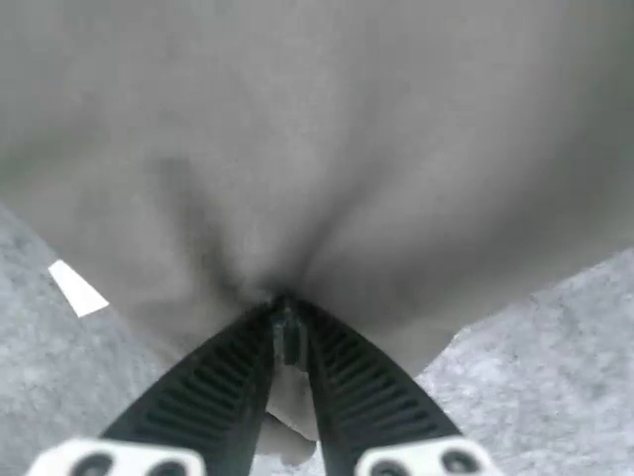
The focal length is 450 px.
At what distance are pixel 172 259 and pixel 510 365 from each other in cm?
11.3

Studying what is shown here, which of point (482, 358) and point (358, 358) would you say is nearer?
point (358, 358)

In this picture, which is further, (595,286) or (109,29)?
(595,286)

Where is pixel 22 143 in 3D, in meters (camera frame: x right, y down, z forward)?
(-0.075, -0.024, 0.111)

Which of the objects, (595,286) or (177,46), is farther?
(595,286)

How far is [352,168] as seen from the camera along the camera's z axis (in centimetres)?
11.4

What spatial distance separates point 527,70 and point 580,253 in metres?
0.053

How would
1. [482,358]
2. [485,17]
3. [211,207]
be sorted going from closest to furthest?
[485,17] → [211,207] → [482,358]

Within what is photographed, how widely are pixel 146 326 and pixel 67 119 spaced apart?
63 millimetres

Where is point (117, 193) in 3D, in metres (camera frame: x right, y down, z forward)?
(-0.055, -0.012, 0.119)

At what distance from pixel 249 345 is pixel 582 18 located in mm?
106

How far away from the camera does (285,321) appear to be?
0.121m

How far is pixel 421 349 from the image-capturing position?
13.9cm

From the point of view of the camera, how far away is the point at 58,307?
0.141m

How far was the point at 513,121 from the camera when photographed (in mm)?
109

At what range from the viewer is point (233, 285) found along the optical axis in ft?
0.425

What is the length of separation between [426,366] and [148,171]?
10.2cm

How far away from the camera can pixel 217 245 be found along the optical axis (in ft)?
0.408

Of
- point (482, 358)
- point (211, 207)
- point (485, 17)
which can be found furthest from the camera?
point (482, 358)

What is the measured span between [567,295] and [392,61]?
8.7 centimetres

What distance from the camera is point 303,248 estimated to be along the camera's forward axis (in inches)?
4.91

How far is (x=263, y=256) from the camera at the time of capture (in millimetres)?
126

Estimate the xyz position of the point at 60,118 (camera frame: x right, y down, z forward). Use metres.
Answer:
(-0.065, -0.029, 0.109)
